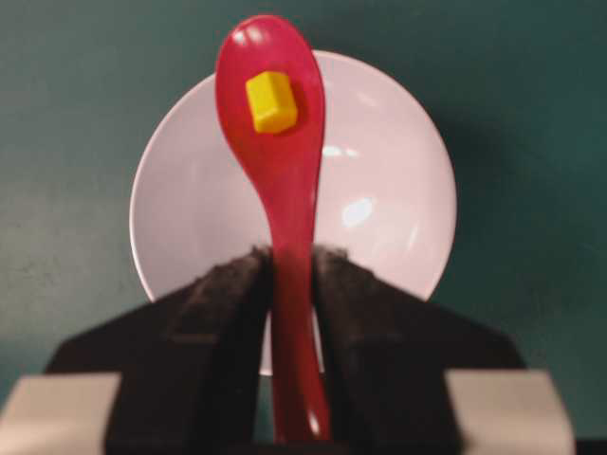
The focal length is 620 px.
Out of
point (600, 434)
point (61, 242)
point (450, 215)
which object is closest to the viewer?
point (450, 215)

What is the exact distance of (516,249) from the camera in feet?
1.053

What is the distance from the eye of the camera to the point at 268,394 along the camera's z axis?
33.5 centimetres

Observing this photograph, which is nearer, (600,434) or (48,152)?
(600,434)

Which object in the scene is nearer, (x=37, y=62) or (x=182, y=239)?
(x=182, y=239)

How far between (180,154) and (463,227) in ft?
0.500

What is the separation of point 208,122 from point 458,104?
0.450 feet

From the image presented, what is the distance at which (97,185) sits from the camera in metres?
0.373

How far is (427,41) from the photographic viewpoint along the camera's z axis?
0.347 m

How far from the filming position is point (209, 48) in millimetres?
372

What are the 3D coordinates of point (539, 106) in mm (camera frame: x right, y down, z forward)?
(128, -70, 330)

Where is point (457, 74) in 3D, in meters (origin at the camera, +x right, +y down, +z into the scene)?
(0.087, -0.090, 0.341)

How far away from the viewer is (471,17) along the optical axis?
13.55 inches

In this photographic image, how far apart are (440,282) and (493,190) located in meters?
0.057

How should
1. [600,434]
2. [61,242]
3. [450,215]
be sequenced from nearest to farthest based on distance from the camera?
[450,215] → [600,434] → [61,242]

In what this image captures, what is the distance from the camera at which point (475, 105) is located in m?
0.337

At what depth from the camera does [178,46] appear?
1.234 feet

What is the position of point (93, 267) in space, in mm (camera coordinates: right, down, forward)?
(-122, 19, 365)

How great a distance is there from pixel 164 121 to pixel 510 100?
0.184m

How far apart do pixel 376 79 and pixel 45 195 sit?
22.0 cm

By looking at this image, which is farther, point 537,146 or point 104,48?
point 104,48

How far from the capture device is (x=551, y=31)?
0.335m

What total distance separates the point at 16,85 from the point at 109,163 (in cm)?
8.7
